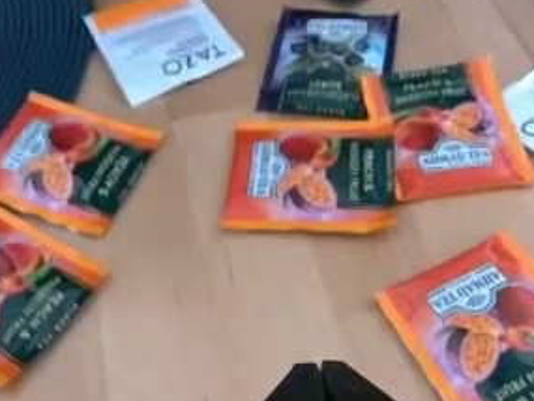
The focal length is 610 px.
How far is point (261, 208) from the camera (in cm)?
27.0
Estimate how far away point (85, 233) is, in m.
0.275
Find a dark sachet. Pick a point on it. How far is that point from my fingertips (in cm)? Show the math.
Where the fingertips would meet: at (308, 392), depth ≈ 11.0 cm
Dark sachet: at (332, 45), depth ≈ 32.1 cm
Ahead = object depth - fingertip depth = 32.1 - 11.0 = 21.1 cm
Right of the fingertips ≈ 3.2 cm
Down from the fingertips ≈ -14.7 cm
Straight-line distance = sqrt(ahead^2 + right^2 + down^2) = sqrt(21.1^2 + 3.2^2 + (-14.7)^2) = 25.9 cm
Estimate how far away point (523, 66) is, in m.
0.307
